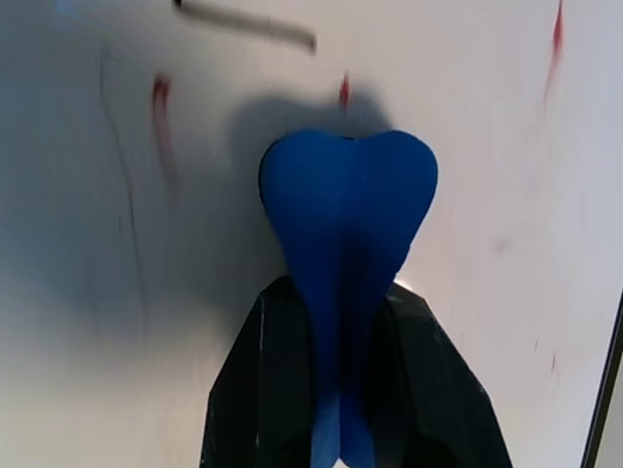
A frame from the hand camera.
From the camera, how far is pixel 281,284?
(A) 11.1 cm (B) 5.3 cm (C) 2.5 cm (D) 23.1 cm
A
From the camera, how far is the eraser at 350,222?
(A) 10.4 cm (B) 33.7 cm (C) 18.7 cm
A
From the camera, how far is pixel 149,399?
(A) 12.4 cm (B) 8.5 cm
A
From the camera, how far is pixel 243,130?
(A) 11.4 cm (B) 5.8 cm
A
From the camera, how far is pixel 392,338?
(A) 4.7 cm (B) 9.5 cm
B
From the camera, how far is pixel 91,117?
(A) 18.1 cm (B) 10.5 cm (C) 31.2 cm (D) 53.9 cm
B
